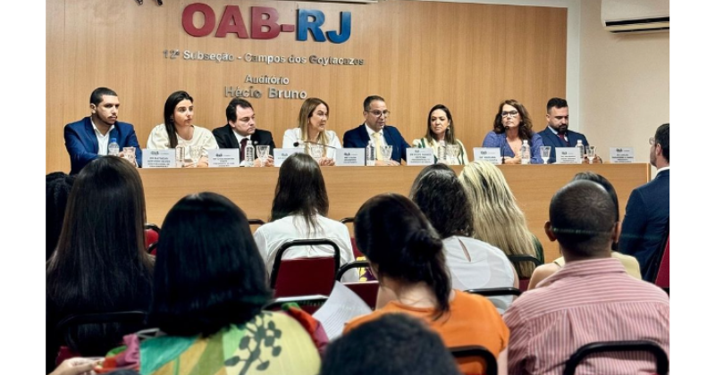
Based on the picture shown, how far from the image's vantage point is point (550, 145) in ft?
22.1

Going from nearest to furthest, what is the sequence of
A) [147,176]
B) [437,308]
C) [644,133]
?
[437,308], [147,176], [644,133]

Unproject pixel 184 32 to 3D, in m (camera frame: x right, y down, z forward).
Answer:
(-1.55, -1.39, 7.41)

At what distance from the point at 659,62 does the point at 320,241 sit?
5.70m

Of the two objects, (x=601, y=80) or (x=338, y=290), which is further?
(x=601, y=80)

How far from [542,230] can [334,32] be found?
3252 millimetres

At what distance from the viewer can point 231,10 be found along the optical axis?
7.50 m

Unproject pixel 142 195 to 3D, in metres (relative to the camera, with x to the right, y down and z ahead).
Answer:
(-0.61, 0.02, 2.35)

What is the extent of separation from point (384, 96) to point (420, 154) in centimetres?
257

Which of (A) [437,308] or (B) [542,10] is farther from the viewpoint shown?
(B) [542,10]

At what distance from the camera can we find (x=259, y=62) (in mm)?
7629

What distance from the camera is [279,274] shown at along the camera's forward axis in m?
2.87

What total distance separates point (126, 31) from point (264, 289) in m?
6.13

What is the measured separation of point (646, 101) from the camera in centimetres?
779

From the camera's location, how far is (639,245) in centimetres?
367

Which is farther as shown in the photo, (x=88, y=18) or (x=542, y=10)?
(x=542, y=10)

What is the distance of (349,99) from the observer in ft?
26.2

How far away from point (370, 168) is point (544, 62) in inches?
154

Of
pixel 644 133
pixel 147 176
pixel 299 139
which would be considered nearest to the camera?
pixel 147 176

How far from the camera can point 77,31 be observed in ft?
23.3

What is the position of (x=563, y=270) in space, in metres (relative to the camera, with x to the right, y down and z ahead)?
(0.48, 0.19, 1.93)

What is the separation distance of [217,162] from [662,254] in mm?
2701

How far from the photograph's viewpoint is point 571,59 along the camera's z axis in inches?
341
